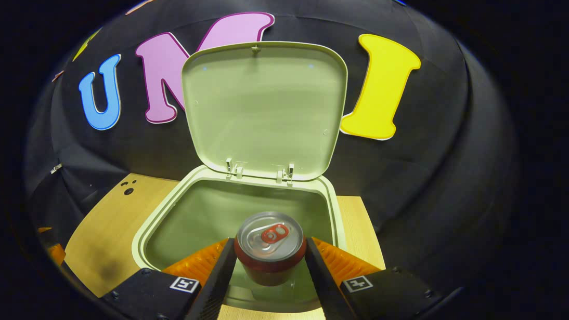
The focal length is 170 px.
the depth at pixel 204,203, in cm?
Roughly 24.8 centimeters from the viewpoint.

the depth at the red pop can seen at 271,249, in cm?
Roughly 10.7 centimeters from the viewpoint.

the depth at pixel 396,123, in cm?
Roughly 32.7 centimeters from the viewpoint.

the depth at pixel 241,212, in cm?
Roughly 28.8 centimeters from the viewpoint.

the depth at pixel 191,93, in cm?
Roughly 16.6 centimeters from the viewpoint.

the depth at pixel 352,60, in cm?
Roughly 25.0 centimeters from the viewpoint.

